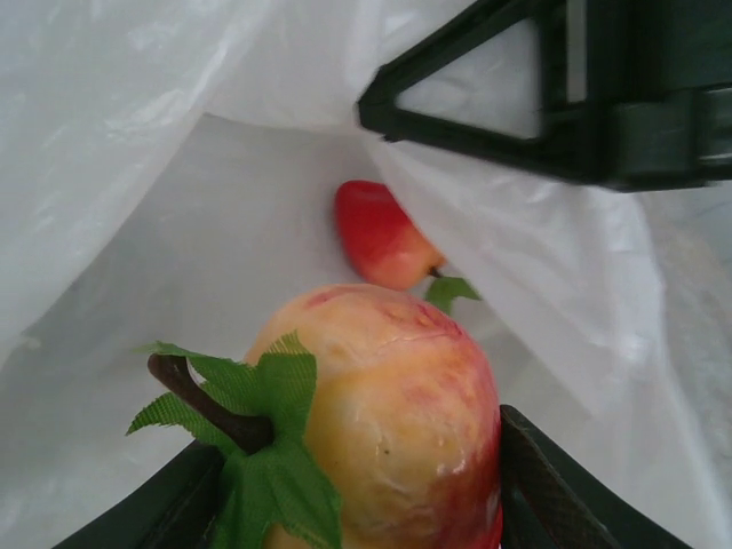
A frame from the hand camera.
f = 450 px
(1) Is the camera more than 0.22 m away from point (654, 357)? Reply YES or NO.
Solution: YES
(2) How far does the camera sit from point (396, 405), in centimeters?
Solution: about 6.8 cm
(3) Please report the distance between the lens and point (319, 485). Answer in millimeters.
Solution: about 65 mm
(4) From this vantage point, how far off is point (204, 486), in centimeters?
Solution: about 7.0 cm
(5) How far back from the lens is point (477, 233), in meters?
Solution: about 0.162 m
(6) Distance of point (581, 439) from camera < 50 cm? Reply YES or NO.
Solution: YES
